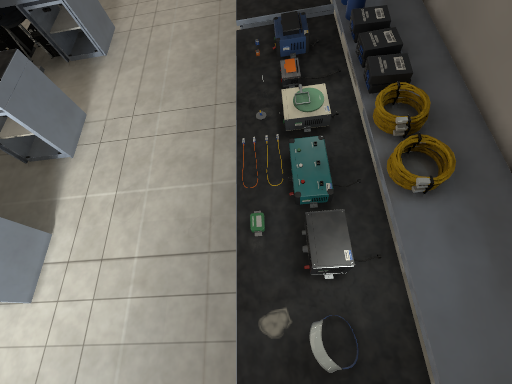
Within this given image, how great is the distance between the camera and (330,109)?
4.481 ft

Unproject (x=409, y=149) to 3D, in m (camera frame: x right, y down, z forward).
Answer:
(0.334, -0.092, 0.572)

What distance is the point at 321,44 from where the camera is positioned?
1.580 metres

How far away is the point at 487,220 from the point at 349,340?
642mm

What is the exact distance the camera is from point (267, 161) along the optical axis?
1.285m

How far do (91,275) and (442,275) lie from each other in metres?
2.361

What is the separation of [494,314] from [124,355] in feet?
6.891

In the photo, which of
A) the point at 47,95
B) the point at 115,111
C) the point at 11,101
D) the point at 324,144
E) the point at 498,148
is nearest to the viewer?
the point at 498,148

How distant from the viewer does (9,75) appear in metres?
2.096

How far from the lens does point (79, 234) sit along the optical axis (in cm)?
226.7

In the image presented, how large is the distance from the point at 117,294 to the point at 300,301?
161.3 centimetres

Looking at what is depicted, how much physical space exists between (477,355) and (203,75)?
304.9 cm

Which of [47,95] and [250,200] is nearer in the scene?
[250,200]

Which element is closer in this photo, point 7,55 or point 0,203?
point 7,55

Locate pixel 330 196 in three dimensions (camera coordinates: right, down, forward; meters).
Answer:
(0.309, 0.019, 1.092)

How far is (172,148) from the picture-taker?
2.516 metres

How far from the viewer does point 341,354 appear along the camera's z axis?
0.914 m

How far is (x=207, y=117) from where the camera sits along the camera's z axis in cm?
261.7

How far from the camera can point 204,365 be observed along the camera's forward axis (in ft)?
5.619

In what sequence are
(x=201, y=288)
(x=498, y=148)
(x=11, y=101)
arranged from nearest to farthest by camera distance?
(x=498, y=148) < (x=201, y=288) < (x=11, y=101)

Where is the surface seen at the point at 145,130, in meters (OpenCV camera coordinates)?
(-1.119, -0.623, 2.667)

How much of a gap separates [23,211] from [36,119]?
0.871m
